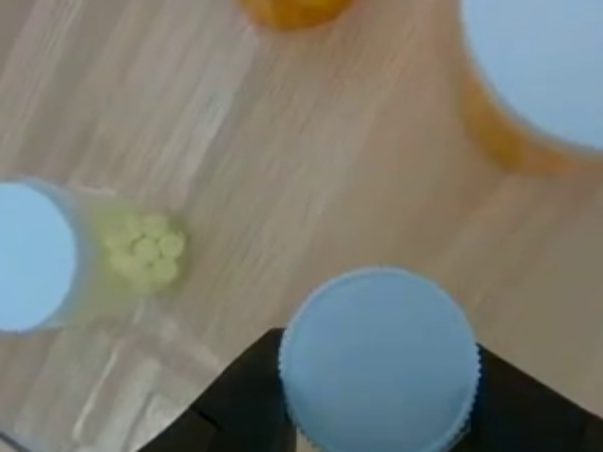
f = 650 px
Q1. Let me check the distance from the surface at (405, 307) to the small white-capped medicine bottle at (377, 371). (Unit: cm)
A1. 0.9 cm

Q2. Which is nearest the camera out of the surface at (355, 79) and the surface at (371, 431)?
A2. the surface at (371, 431)

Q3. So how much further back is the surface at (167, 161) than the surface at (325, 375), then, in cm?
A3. 8.7 cm

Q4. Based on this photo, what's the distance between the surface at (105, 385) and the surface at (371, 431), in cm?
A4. 11.2 cm

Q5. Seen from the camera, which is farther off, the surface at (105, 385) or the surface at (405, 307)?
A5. the surface at (105, 385)

